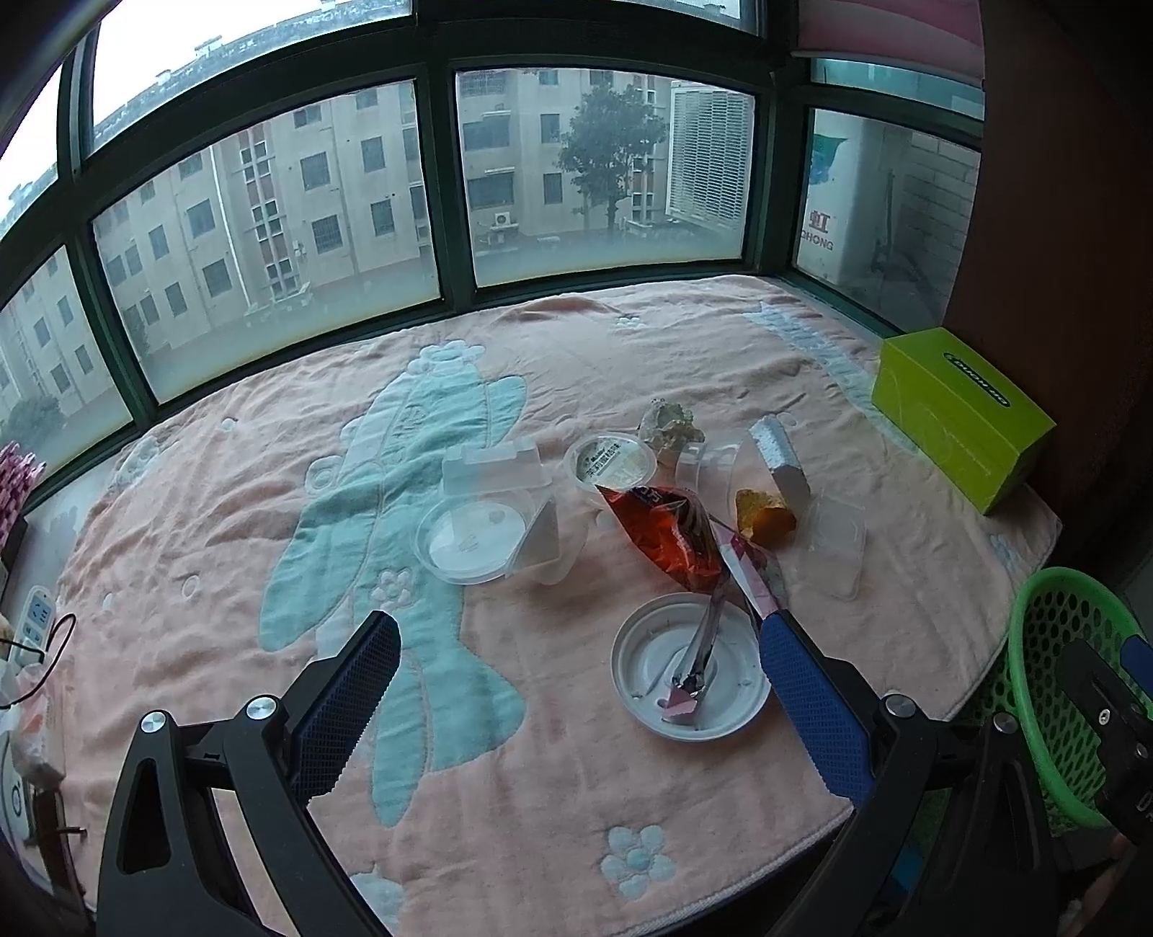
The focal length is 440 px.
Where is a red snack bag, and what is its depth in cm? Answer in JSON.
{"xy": [666, 522], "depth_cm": 27.3}
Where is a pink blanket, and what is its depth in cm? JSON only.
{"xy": [546, 814], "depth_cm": 18.8}
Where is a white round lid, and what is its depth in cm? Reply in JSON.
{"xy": [650, 642], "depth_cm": 25.7}
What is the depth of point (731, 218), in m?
0.729
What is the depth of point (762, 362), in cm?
49.3
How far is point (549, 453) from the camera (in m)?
0.390
